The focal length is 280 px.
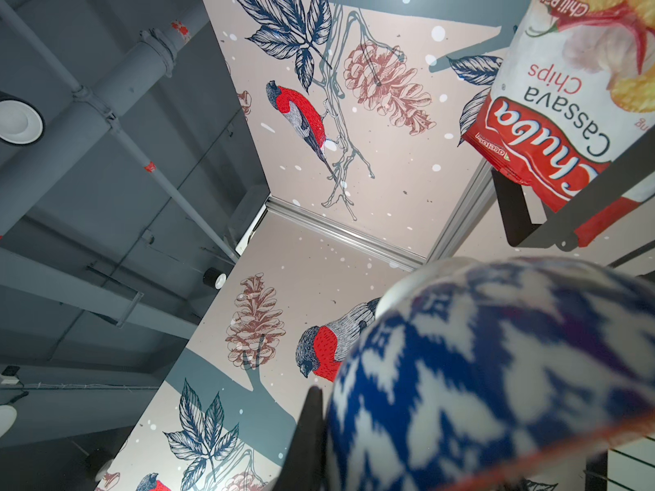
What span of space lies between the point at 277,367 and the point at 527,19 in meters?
0.741

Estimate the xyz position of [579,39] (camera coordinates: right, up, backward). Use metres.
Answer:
(0.188, 0.144, -0.199)

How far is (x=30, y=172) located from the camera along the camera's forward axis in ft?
4.012

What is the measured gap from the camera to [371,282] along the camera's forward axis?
2.568 ft

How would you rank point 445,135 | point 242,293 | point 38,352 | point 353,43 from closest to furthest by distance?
point 353,43, point 445,135, point 242,293, point 38,352

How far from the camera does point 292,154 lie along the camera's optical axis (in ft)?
2.239

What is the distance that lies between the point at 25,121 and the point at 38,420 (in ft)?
6.602

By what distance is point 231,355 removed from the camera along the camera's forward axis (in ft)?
2.413

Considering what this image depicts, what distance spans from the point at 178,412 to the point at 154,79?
1.641 meters

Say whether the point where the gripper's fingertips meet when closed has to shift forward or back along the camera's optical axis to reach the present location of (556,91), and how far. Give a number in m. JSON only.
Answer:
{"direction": "forward", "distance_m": 0.138}

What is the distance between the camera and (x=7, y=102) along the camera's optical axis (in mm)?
1038

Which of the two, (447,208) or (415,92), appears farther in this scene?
(447,208)

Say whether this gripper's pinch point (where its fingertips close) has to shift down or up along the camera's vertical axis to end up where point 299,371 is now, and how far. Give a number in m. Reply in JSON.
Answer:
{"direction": "down", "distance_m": 0.252}

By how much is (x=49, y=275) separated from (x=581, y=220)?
239.0 centimetres

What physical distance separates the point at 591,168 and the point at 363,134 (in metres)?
0.365

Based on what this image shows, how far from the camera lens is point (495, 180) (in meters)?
0.377

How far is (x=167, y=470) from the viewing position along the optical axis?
2.118ft

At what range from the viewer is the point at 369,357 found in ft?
0.213

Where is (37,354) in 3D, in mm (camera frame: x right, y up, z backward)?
(-2344, -828, -2282)

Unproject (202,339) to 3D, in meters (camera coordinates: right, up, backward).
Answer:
(-0.338, -0.238, -0.758)

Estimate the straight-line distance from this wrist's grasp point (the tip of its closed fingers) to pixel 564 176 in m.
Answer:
0.299

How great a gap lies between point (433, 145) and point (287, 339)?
561mm

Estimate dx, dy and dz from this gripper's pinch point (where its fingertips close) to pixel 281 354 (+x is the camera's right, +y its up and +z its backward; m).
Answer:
(-0.120, -0.218, -0.632)

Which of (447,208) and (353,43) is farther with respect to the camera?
(447,208)

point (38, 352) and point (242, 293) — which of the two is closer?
point (242, 293)

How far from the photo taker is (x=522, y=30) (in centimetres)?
22.9

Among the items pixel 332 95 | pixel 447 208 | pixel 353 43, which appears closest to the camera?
pixel 353 43
